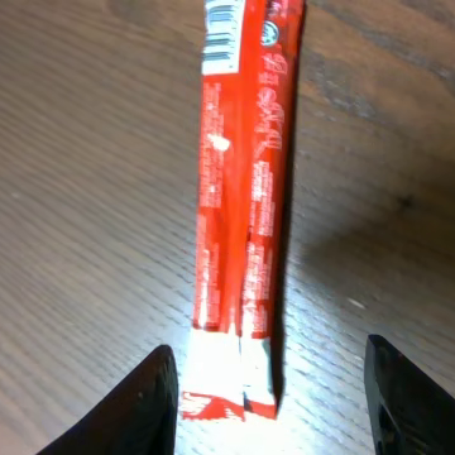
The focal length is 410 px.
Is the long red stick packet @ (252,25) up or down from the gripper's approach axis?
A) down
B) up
B)
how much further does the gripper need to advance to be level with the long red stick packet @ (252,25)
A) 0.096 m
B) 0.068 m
B)
